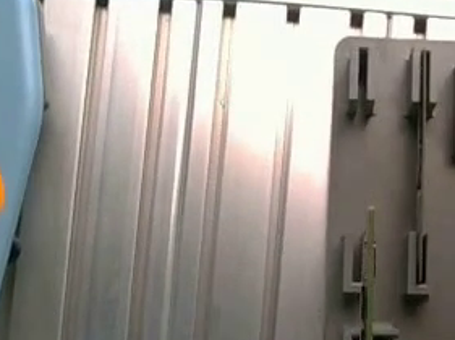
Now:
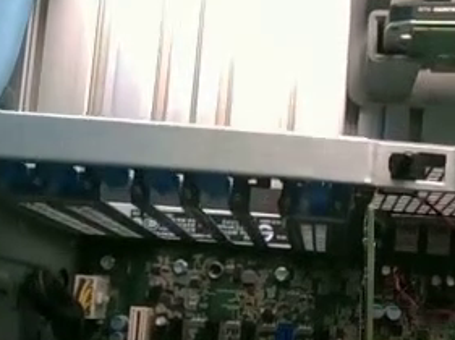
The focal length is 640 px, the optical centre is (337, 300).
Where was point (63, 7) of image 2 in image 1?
[30, 293]
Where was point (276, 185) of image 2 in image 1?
out of view
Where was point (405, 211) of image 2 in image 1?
out of view
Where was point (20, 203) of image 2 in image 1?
out of view
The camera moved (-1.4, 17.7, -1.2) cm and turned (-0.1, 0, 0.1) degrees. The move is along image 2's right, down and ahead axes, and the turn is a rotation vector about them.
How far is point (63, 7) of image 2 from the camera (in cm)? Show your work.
Match in image 1: (30, 293)
Lens distortion: small
Corrected for the turn = (30, 293) rotated by (0.1, 0, -0.1) degrees = (30, 292)
Parallax in y = 292 - 7 = 285 px
Pixels from centre = 292 - 300 = -8 px
Depth = (focal length * move down - pixels from centre * move ahead) / parallax = (640 * 17.7 - (-8) * (-1.2)) / 285 = (11328 - 9.6) / 285 = 11318.4 / 285 = 39.7 cm
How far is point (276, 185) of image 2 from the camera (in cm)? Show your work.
Match in image 1: out of view, so can't triangulate
Depth by eye ≈ 26.2 cm
